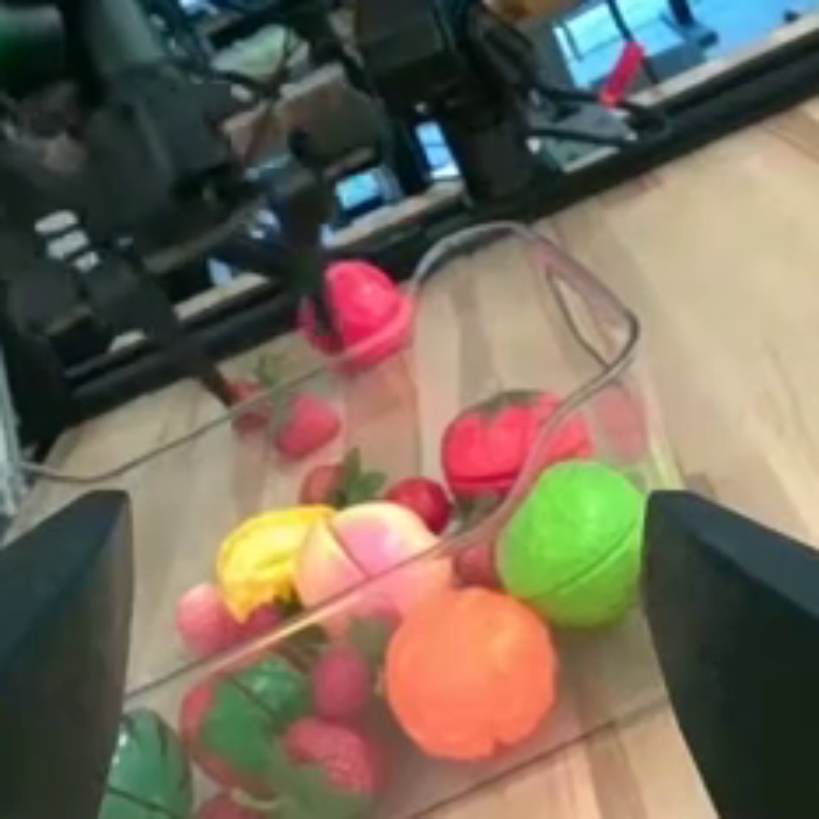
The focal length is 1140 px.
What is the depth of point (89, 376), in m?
0.851
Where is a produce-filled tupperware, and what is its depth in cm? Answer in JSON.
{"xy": [379, 652], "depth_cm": 30.8}
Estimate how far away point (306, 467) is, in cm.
58.6
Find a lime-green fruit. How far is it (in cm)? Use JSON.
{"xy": [575, 526], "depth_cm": 30.3}
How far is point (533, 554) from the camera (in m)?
0.303
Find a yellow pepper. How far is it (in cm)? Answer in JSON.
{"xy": [257, 558], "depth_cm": 37.2}
